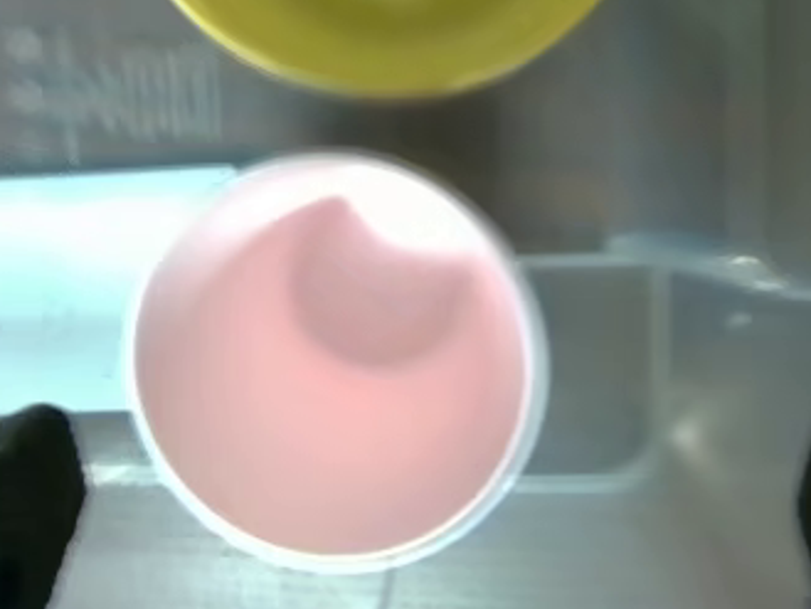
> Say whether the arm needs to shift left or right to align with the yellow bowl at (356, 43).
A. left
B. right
A
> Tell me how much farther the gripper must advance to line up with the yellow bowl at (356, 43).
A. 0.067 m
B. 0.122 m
B
